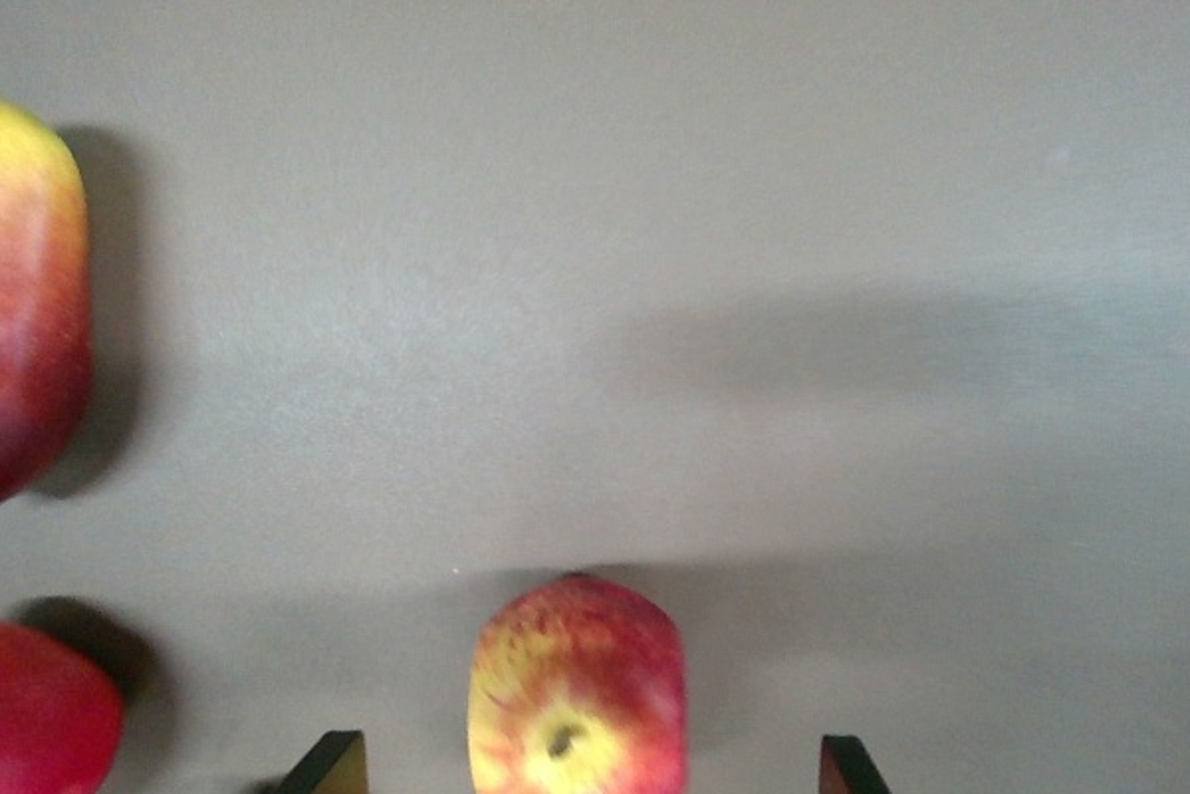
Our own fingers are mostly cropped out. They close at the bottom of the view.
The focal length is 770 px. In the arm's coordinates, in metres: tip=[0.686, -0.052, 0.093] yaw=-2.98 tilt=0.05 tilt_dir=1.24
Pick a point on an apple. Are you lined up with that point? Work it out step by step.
Apple: pixel (578, 709)
Where the gripper would land: (605, 705)
Gap right in the picture ≈ -0.007 m
Gap up in the picture ≈ -0.001 m
Picture right, in the arm's axes = (cos(yaw), sin(yaw)) = (cos(-2.98), sin(-2.98)) = (-0.987, -0.161)
Picture up, in the arm's axes = (-sin(yaw), cos(yaw)) = (0.161, -0.987)
Move = gap right * picture right + gap up * picture up = -0.007 * (-0.987, -0.161) + (-0.001) * (0.161, -0.987) = (0.007, 0.002) m
Target = tip + move = (0.686, -0.052) + (0.007, 0.002) = (0.693, -0.050) m
Distance to move = sqrt(0.007^2 + 0.002^2) = 0.007 m
Lined up (within 0.02 m)? 0.007 < 0.02, so yes
